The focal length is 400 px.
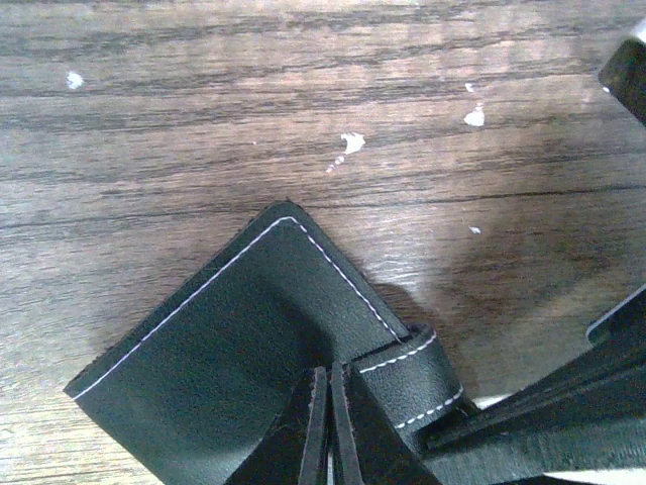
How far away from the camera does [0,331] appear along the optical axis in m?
0.107

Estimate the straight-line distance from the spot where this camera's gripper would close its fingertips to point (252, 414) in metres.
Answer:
0.024

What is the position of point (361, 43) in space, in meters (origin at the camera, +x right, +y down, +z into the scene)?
(0.009, -0.050, 0.097)

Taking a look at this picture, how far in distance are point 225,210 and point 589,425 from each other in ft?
0.303

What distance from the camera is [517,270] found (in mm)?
117

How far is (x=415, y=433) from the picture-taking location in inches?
4.17

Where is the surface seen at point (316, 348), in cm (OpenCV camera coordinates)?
(-0.3, 2.6, 10.2)

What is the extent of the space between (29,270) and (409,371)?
103 millimetres

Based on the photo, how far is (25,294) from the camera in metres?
0.105

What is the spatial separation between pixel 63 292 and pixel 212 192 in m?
0.049

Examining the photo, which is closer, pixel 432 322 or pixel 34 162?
pixel 34 162

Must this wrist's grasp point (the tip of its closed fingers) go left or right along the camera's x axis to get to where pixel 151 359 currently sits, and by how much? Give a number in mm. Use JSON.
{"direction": "left", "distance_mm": 43}

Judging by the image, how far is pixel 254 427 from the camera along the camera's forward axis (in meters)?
0.104

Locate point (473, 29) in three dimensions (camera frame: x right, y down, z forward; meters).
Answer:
(0.037, -0.054, 0.098)

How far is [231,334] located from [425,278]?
0.184 feet

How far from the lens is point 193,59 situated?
3.70 inches

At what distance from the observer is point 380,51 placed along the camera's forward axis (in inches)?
3.84

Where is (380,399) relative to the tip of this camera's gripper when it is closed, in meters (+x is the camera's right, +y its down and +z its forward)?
(0.013, 0.004, 0.005)

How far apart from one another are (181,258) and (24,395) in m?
0.062

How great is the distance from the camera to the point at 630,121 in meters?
0.108

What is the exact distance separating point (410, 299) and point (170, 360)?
2.64 inches

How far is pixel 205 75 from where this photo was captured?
95 millimetres

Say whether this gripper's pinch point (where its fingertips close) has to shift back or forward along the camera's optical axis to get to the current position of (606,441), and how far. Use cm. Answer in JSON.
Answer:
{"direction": "back", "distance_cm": 2.4}

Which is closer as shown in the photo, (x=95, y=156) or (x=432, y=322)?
(x=95, y=156)
